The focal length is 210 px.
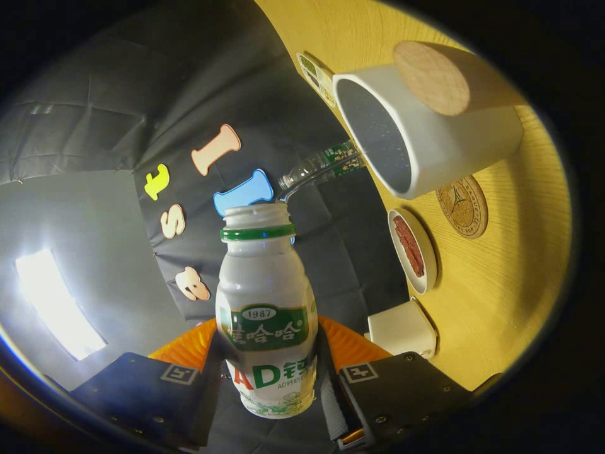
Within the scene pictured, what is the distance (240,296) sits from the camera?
89 mm

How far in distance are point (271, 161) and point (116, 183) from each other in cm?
122.2

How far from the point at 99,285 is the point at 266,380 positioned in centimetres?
156.6

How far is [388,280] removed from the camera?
0.700 m

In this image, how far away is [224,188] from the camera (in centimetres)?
85.6

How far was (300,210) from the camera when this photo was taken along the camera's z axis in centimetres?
76.9

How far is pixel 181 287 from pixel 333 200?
1.032 m

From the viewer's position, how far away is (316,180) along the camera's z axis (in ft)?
1.166

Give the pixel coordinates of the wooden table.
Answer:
[501,296]

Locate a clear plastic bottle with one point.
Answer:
(315, 169)

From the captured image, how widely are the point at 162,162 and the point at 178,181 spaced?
0.198 metres

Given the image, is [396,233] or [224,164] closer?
[396,233]

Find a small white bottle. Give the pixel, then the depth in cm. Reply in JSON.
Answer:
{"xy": [265, 296], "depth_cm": 8.9}

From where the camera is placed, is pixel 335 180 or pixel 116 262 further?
pixel 116 262

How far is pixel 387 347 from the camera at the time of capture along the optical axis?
311 millimetres

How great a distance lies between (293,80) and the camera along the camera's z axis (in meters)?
0.676

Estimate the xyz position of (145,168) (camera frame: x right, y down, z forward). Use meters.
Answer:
(-0.959, -0.440, 0.970)

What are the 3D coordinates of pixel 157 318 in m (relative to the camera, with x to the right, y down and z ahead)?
(-1.025, 0.763, 1.089)

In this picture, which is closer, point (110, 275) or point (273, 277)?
point (273, 277)

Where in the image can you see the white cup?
[432, 151]

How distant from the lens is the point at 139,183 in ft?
3.331

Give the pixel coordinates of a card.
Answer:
(317, 77)

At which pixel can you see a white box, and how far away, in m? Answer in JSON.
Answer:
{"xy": [403, 328], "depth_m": 0.340}
